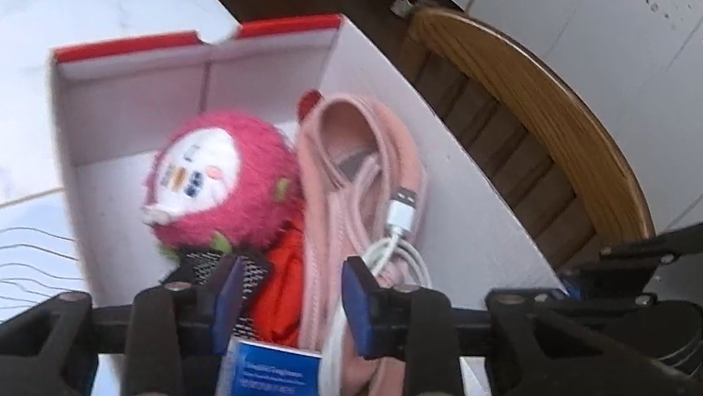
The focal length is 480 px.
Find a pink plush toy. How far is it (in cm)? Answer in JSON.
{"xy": [225, 179], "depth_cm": 25.4}
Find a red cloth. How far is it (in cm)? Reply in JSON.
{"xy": [274, 311], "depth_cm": 25.3}
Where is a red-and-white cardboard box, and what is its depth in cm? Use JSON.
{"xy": [120, 95], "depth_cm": 29.4}
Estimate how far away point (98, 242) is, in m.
0.293
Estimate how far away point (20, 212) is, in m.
0.293
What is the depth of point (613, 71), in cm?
141.9
